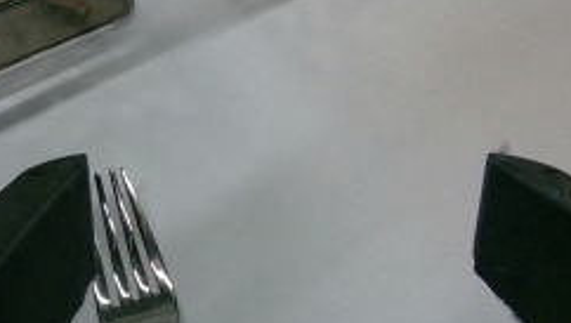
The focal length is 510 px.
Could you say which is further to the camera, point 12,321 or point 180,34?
point 180,34

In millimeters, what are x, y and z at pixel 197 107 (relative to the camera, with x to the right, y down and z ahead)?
(-35, -21, 199)

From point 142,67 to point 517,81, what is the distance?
168 mm

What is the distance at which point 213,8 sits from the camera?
0.739 ft

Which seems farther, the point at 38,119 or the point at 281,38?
the point at 281,38

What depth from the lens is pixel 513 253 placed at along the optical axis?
0.09m

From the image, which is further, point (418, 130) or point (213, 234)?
point (418, 130)

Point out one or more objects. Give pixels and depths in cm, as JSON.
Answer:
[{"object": "fork", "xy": [133, 307], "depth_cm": 15.6}]

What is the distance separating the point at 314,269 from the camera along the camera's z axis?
0.585 feet

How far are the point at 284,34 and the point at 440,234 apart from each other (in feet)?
0.35

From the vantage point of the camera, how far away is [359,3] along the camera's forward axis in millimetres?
245

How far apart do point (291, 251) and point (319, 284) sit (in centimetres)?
1.5

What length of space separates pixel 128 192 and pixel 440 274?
0.373 feet

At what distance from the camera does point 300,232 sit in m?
0.18

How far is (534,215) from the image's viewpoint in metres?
0.09

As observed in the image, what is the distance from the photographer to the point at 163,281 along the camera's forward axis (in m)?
0.16

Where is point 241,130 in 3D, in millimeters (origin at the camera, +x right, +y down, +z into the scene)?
(-17, -12, 198)

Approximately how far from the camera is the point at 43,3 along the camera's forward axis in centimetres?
17.5
